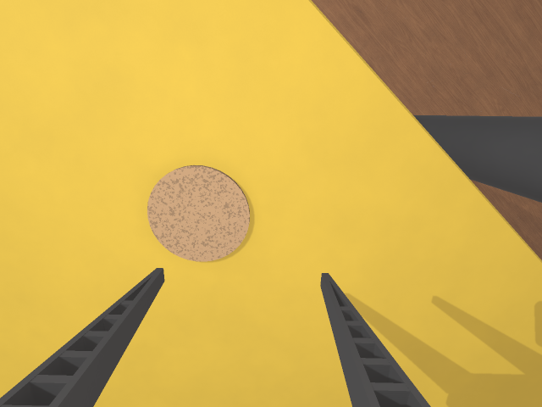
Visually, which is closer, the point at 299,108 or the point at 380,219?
the point at 299,108

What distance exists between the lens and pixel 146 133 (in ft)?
0.75

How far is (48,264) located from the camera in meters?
0.26

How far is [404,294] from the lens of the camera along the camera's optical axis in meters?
0.28

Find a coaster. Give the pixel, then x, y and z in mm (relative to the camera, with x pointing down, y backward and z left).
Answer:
(198, 213), at (9, -245, 63)

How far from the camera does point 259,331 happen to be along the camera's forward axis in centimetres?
29.0

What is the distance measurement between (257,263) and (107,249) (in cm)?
14.0

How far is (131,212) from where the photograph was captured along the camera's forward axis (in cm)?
24.9

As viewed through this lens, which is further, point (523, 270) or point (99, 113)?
point (523, 270)

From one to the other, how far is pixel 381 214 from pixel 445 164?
67 mm

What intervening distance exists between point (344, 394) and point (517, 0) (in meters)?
1.15

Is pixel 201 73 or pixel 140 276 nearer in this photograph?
pixel 201 73

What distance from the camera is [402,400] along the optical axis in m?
0.07

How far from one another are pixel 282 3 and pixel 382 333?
31.3cm

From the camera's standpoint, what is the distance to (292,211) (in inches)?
9.86

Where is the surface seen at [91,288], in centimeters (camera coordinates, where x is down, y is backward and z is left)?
(8.2, -27.2, 17.4)

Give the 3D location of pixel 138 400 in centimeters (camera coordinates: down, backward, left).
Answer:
(22.3, -31.7, 15.0)

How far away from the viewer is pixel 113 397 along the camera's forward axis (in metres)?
0.32
